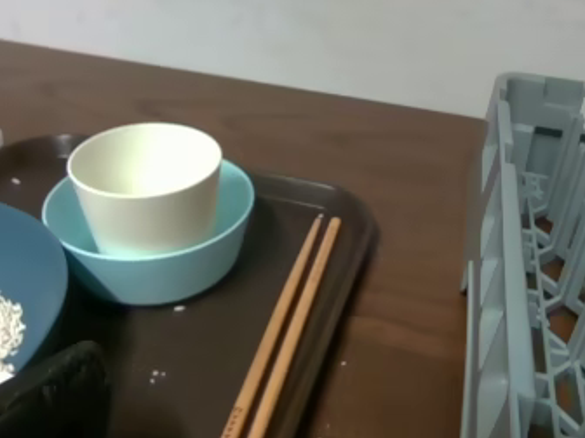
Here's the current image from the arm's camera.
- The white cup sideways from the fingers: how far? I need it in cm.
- left 13.9 cm
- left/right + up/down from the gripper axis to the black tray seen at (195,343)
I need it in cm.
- left 10.0 cm / down 13.5 cm
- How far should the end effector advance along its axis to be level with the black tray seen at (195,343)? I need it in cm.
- roughly 16.9 cm
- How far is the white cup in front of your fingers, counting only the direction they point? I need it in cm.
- roughly 23.4 cm
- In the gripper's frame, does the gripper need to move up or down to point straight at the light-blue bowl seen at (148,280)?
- down
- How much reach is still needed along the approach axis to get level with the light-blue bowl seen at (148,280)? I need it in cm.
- roughly 18.6 cm
